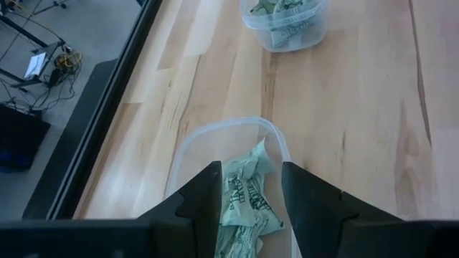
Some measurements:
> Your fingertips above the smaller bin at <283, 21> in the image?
no
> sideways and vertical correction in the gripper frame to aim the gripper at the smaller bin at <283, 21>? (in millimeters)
36 millimeters right and 77 millimeters up
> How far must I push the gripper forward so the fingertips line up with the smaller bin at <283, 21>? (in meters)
approx. 0.133 meters
